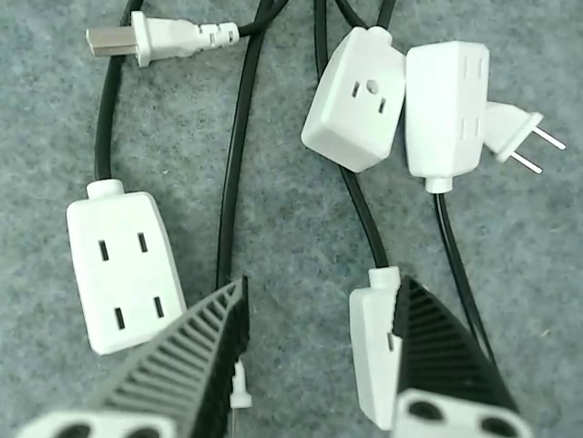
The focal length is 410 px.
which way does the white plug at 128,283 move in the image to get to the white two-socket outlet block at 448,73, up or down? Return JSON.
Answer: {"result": "up"}
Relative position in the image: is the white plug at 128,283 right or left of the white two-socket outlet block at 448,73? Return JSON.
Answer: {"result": "left"}
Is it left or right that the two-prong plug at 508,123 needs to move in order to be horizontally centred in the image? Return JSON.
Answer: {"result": "left"}
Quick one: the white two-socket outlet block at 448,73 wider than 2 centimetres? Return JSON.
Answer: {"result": true}
